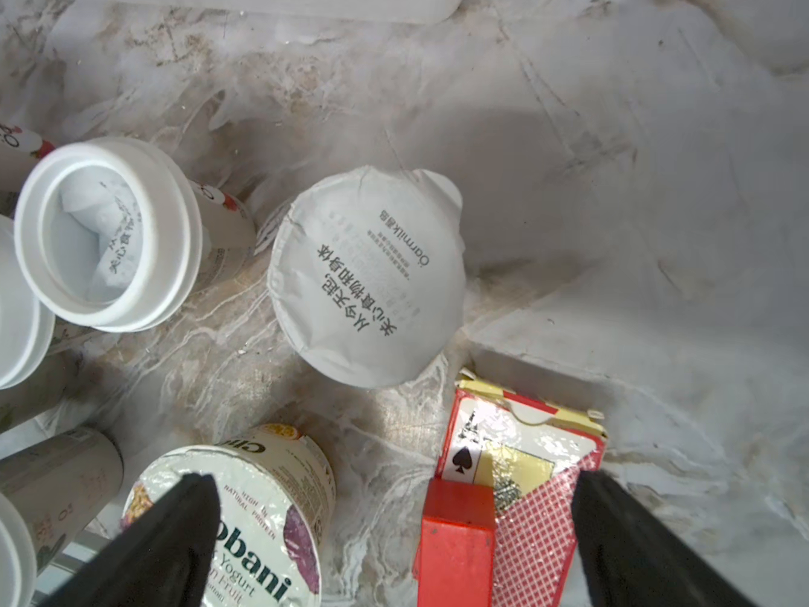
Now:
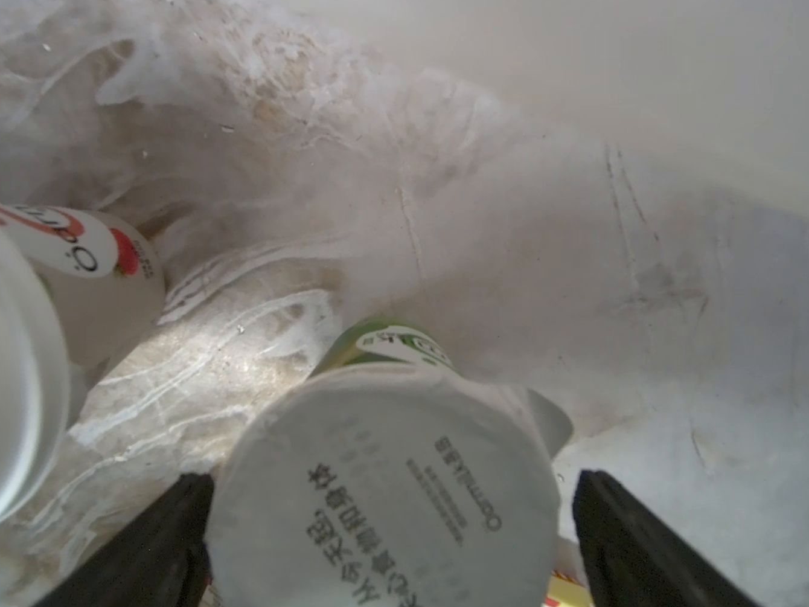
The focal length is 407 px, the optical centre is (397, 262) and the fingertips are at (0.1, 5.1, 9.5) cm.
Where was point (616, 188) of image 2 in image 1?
[535, 87]
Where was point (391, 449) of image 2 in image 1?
[358, 226]
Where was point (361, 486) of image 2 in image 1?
[347, 254]
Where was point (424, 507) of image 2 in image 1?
[383, 260]
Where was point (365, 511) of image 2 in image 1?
[352, 270]
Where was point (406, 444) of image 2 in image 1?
[364, 220]
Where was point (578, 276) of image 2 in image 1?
[523, 158]
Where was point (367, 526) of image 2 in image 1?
[355, 280]
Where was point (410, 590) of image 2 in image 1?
[385, 316]
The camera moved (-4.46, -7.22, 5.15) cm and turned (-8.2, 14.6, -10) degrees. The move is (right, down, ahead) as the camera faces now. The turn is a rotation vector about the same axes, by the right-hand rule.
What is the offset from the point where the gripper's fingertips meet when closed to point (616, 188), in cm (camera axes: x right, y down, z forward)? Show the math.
Same point in image 1: (535, 87)
Lens distortion: small
Without the rotation = (535, 87) rotated by (8.2, -14.6, 10) degrees = (465, 46)
Shift in x = 465 - 616 = -151 px
Pixels from centre = 465 - 397 = 68 px
Depth = (focal length * move right - pixels from centre * move ahead) / shift = (407 * (-4.46) - 68 * 5.15) / (-151) = (-1815.22 - 350.2) / (-151) = -2165.42 / (-151) = 14.3 cm
Right of the camera ≈ 7.7 cm
Down from the camera ≈ -2.4 cm
From the fingertips = (right, down, depth) - fingertips = (7.7, -2.4, 14.3) - (0.1, 5.1, 9.5) = (7.6, -7.5, 4.8) cm
Is that point where the fingertips would close? no
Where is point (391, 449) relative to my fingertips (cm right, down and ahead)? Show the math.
Same point in image 1: (358, 226)
Lens distortion: small
Without the rotation = (358, 226) rotated by (8.2, -14.6, 10) degrees = (259, 146)
Shift in y = 146 - 449 = -303 px
Pixels from centre = 146 - 262 = -116 px
Depth = (focal length * move down - pixels from centre * move ahead) / shift = (407 * (-7.22) - (-116) * 5.15) / (-303) = (-2938.54 - (-597.4)) / (-303) = -2341.14 / (-303) = 7.7 cm
Right of the camera ≈ -0.1 cm
Down from the camera ≈ 3.3 cm
From the fingertips = (right, down, depth) - fingertips = (-0.1, 3.3, 7.7) - (0.1, 5.1, 9.5) = (-0.2, -1.8, -1.8) cm
Is that point where the fingertips would close? no
